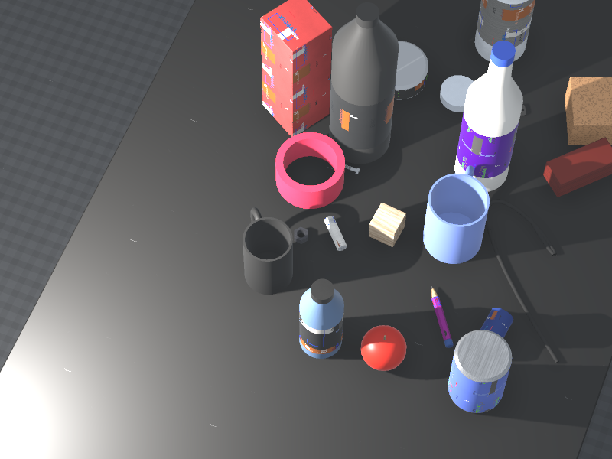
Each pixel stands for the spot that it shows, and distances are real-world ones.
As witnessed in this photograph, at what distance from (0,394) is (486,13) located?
0.865 metres

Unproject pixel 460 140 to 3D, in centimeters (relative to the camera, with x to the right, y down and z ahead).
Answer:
(21.3, -12.3, 240.4)

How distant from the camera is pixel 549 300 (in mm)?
2385

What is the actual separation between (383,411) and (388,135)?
40.5cm

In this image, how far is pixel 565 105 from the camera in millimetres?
2530

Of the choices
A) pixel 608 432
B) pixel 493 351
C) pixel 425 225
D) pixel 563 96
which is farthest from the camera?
pixel 608 432

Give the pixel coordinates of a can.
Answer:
(479, 371)

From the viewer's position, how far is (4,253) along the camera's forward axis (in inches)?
124.88

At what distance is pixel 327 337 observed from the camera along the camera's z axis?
2284 mm

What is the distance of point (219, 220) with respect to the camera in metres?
2.440

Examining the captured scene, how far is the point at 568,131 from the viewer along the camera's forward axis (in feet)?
8.197

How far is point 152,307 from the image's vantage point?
7.795 feet

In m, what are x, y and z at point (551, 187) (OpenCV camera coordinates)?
(0.348, -0.059, 2.465)

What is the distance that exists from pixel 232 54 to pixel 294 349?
0.487 metres

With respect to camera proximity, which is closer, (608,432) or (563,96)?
(563,96)

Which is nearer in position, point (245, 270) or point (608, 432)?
point (245, 270)

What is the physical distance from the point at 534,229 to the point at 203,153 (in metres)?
0.483

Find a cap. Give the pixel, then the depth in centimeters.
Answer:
(455, 92), 252.5 centimeters

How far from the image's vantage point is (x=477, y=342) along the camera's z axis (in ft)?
7.327
